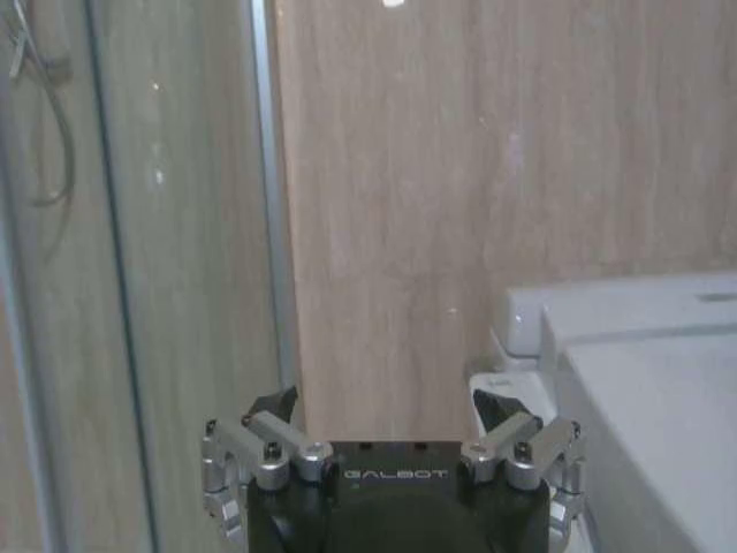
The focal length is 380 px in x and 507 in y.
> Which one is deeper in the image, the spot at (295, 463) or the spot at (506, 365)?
The spot at (506, 365)
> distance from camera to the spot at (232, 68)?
Approx. 61.3 cm
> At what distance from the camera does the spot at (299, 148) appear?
Approx. 67.3 cm
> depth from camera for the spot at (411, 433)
Approx. 67.3 cm
